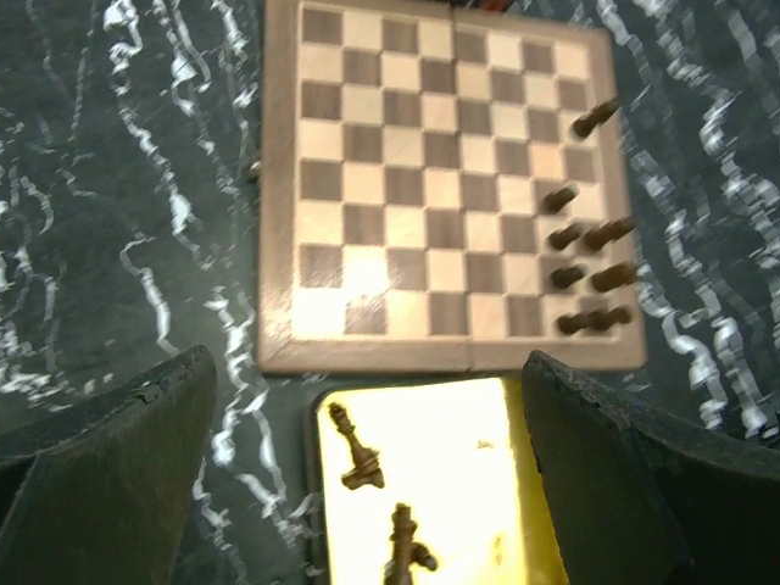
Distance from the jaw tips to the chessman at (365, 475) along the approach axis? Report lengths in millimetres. That'd be 47 millimetres.
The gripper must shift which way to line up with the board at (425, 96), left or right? It's right for the board at (425, 96).
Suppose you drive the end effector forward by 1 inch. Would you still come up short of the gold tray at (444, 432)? Yes.
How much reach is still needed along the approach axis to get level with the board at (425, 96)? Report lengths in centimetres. That'd be 28.7 centimetres.
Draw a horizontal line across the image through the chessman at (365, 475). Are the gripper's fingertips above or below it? In the image, the gripper's fingertips are above the chessman at (365, 475).
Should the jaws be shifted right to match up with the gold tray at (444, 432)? Yes.
